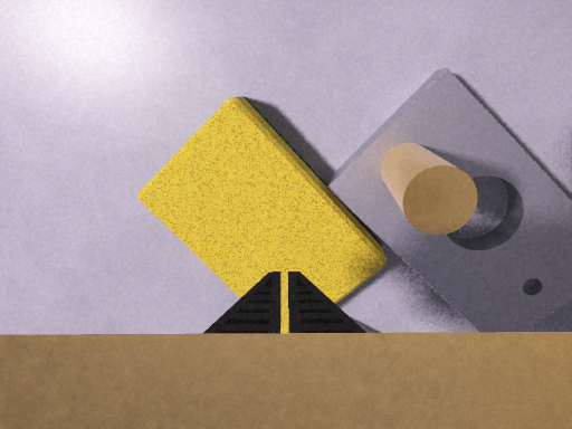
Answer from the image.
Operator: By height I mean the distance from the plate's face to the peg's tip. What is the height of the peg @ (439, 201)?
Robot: 5.7 centimeters.
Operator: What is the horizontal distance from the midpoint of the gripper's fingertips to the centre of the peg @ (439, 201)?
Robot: 5.0 centimeters.
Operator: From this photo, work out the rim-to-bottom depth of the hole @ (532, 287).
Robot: 0.6 centimeters.
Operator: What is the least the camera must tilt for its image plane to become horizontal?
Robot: 18 deg.
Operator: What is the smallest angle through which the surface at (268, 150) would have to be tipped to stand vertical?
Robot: 89 deg.
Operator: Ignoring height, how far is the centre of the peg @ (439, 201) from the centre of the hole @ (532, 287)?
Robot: 8.7 centimeters.
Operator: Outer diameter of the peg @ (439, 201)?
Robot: 2.4 centimeters.
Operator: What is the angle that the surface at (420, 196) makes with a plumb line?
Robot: 90 deg.
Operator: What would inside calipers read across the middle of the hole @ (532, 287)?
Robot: 0.9 centimeters.
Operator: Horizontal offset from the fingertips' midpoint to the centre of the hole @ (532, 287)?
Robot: 12.0 centimeters.
